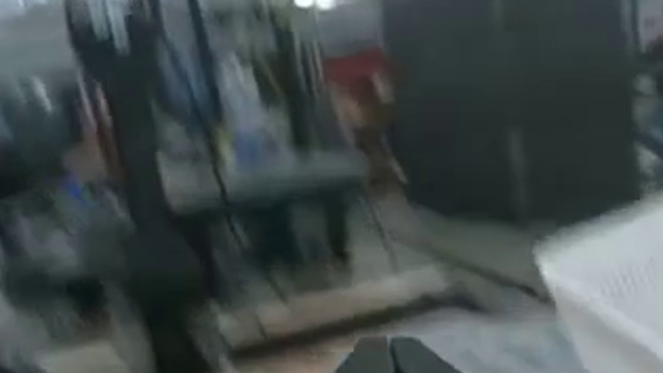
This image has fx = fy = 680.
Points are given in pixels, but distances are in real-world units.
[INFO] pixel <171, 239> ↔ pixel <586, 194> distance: 3.7 m
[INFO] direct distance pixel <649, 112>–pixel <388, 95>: 1.5 m
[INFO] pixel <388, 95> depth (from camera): 4.1 m
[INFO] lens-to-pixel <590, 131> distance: 4.0 m
